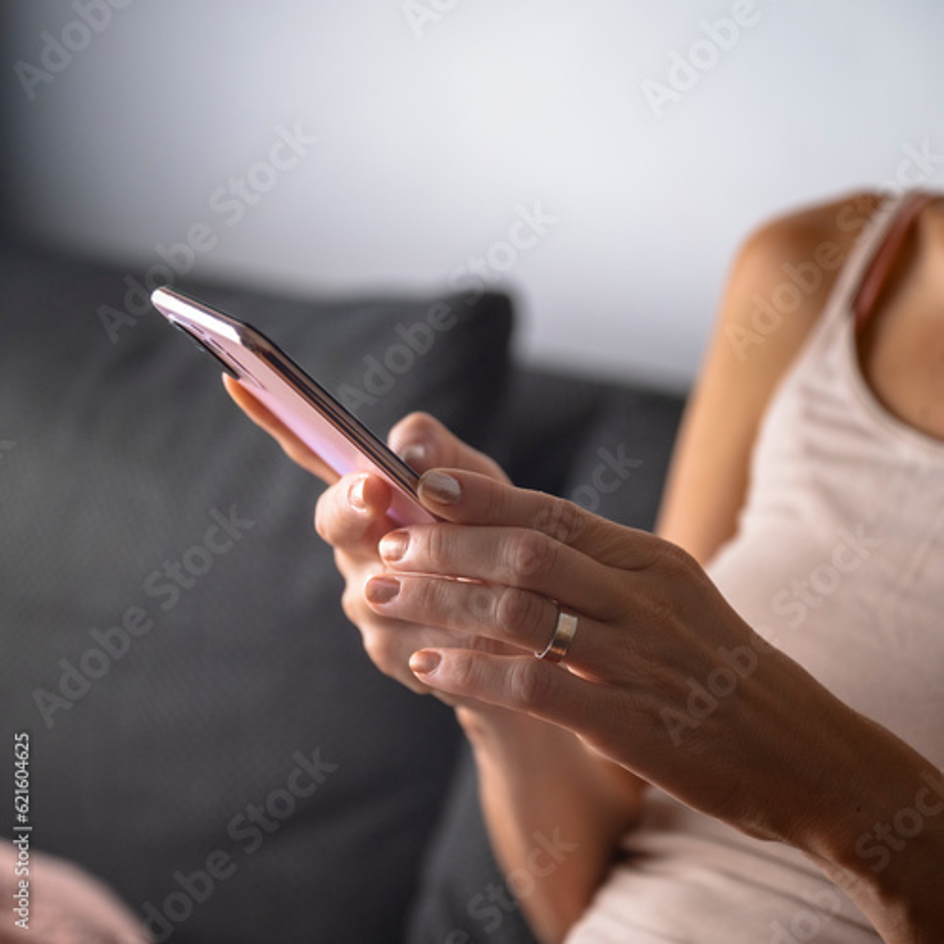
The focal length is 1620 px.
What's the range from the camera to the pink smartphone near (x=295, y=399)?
It's 532 millimeters away.
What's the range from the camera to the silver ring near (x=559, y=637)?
It's 528 millimeters away.
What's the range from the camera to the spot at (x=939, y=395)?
It's 752 millimeters away.
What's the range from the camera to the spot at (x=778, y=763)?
It's 554 millimeters away.
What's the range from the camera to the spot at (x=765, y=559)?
It's 739 millimeters away.
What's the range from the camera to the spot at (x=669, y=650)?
It's 534 millimeters away.
